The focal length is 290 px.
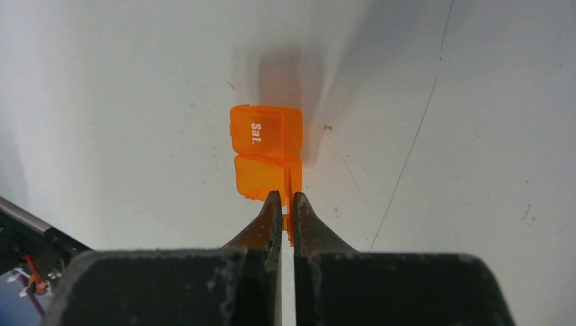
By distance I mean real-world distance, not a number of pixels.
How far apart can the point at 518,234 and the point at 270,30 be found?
18.3 cm

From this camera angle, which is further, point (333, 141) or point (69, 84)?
point (69, 84)

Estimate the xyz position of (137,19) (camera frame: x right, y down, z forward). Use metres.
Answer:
(-0.106, -0.101, 0.201)

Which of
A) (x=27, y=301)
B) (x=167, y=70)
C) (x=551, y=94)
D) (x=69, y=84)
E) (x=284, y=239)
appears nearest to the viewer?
(x=284, y=239)

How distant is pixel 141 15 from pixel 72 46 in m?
0.081

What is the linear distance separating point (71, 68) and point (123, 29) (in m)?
0.073

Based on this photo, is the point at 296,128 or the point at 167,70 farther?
the point at 167,70

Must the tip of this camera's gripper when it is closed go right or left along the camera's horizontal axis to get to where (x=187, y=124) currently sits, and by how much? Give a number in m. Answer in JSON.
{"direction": "left", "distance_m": 0.076}

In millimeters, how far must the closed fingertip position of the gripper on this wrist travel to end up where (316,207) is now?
59

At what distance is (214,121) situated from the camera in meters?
0.209

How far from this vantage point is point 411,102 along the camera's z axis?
157 mm

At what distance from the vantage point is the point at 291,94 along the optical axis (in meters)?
0.180

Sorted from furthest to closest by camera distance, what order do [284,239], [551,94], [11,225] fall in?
[11,225], [551,94], [284,239]

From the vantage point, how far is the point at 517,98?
139mm

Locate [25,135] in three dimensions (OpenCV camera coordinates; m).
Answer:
(-0.278, -0.030, 0.303)

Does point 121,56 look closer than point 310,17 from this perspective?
No

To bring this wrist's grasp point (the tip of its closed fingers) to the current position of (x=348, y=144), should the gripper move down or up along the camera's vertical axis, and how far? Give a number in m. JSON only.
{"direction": "up", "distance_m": 0.029}

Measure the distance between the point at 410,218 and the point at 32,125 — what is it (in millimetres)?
361

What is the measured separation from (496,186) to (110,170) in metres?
0.304

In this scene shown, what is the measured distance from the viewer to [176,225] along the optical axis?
0.267 meters

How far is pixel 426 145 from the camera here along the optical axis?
162 mm

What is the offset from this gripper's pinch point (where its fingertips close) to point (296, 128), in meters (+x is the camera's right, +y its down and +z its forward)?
(0.004, -0.038, 0.019)

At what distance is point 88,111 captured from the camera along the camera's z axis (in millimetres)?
253

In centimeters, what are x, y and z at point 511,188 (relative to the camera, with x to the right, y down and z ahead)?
(11.8, 1.3, 15.4)

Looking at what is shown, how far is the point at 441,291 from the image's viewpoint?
32 mm

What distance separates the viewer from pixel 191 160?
23.1 centimetres

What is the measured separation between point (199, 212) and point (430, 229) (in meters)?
0.178
